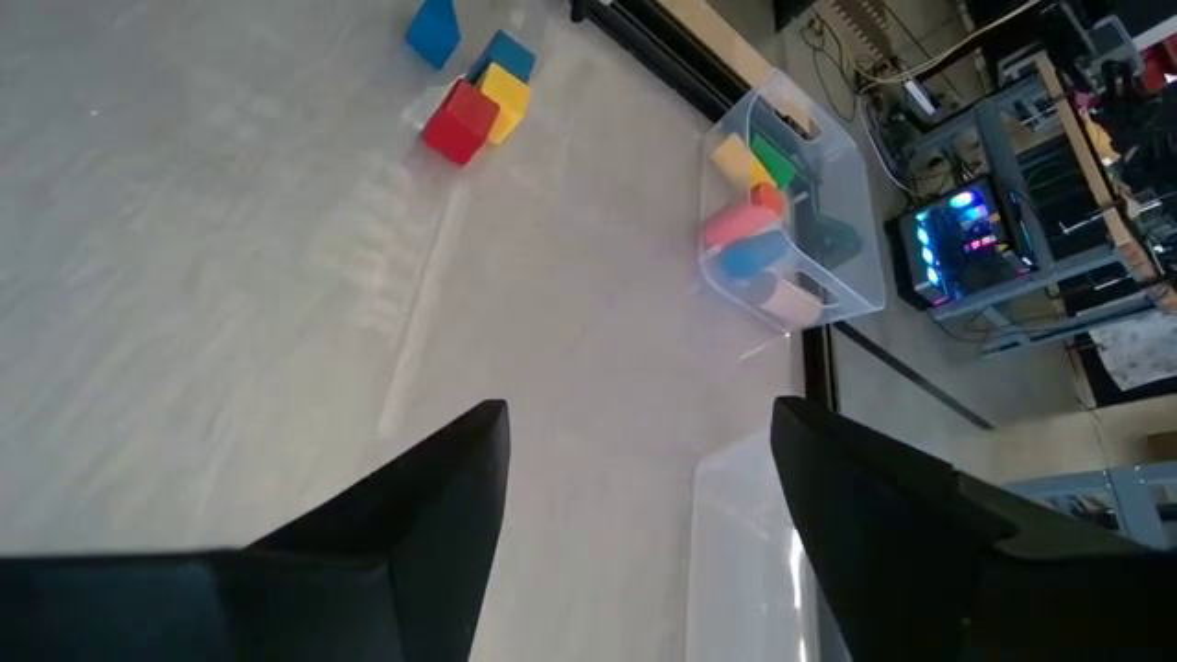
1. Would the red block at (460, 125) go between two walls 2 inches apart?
Yes
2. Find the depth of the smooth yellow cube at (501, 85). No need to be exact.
I'd estimate 14 inches.
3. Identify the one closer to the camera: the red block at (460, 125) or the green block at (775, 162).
The red block is closer.
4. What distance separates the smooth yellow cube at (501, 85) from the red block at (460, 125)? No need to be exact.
Approximately 2 inches.
